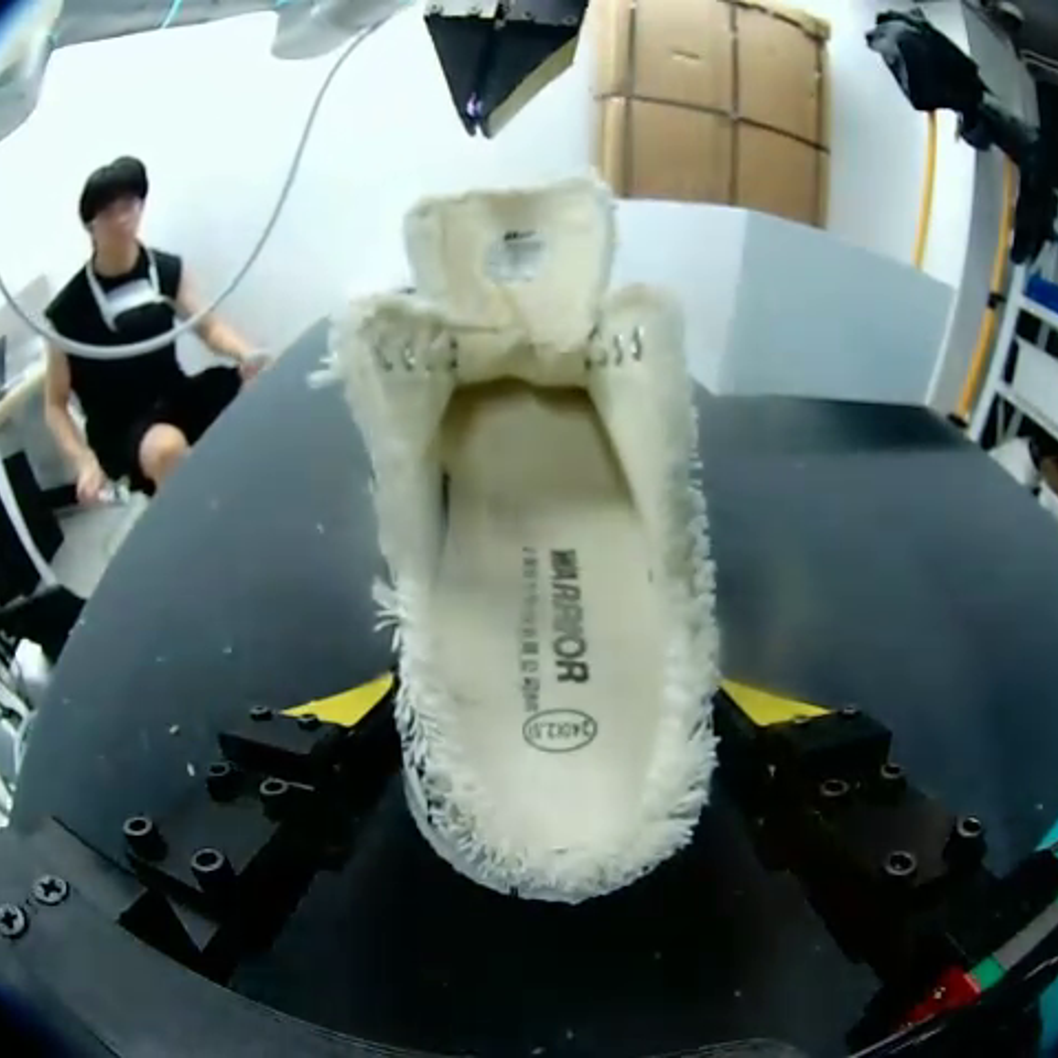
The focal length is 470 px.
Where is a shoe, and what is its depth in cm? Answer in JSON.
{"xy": [521, 406], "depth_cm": 17.0}
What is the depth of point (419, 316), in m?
0.129
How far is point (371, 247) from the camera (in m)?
1.202
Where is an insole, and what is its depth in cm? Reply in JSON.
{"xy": [545, 596], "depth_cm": 13.1}
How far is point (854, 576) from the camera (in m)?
0.177
